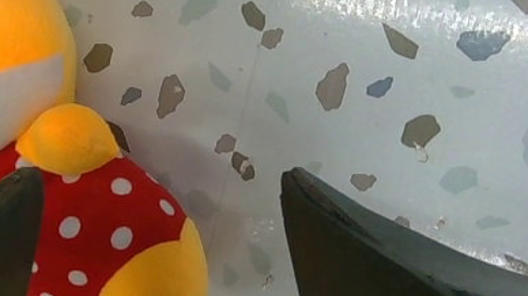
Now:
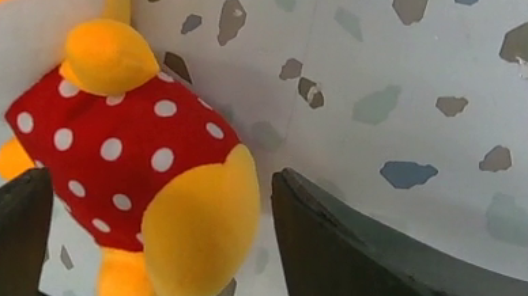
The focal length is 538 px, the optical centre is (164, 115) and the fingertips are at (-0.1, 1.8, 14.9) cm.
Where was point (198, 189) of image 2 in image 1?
[157, 265]
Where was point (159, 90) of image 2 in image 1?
[114, 168]
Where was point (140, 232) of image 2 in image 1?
out of view
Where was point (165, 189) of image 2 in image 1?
[125, 266]
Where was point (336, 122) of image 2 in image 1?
[265, 193]
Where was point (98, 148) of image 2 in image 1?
[56, 226]
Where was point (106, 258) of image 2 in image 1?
out of view
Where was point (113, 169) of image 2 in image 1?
[71, 246]
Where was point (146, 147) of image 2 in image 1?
[105, 225]
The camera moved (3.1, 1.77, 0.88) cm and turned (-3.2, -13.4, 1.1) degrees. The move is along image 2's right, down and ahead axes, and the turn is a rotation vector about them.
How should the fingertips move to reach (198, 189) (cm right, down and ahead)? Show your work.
In image 1: (157, 265)
Lens distortion: small
Without the rotation = (157, 265) rotated by (3.2, 13.4, -1.1) degrees = (287, 235)
Shift in x = 287 − 198 = 89 px
Pixels from centre = 287 − 164 = 123 px
Depth = (focal length × move right − pixels from centre × move ahead) / shift = (538 × 3.1 − 123 × 0.88) / 89 = (1667.8 − 108.24) / 89 = 1559.56 / 89 = 17.5 cm
Right of the camera = (x − centre x) × depth / focal length = (198 − 164) × 17.5 / 538 = 1.1 cm
Down from the camera = (y − centre y) × depth / focal length = (189 − 115) × 17.5 / 538 = 2.4 cm
Offset = (right, down, depth) − fingertips = (1.1, 2.4, 17.5) − (-0.1, 1.8, 14.9) = (1.2, 0.6, 2.6) cm
Would the fingertips close on that exact spot? no
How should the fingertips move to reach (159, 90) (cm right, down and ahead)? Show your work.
In image 1: (114, 168)
Lens distortion: small
Without the rotation = (114, 168) rotated by (3.2, 13.4, -1.1) degrees = (241, 138)
Shift in x = 241 − 159 = 82 px
Pixels from centre = 241 − 164 = 77 px
Depth = (focal length × move right − pixels from centre × move ahead) / shift = (538 × 3.1 − 77 × 0.88) / 82 = (1667.8 − 67.76) / 82 = 1600.04 / 82 = 19.5 cm
Right of the camera = (x − centre x) × depth / focal length = (159 − 164) × 19.5 / 538 = -0.2 cm
Down from the camera = (y − centre y) × depth / focal length = (90 − 115) × 19.5 / 538 = -0.9 cm
Offset = (right, down, depth) − fingertips = (-0.2, -0.9, 19.5) − (-0.1, 1.8, 14.9) = (-0.1, -2.7, 4.6) cm
Would the fingertips close on that exact spot? no
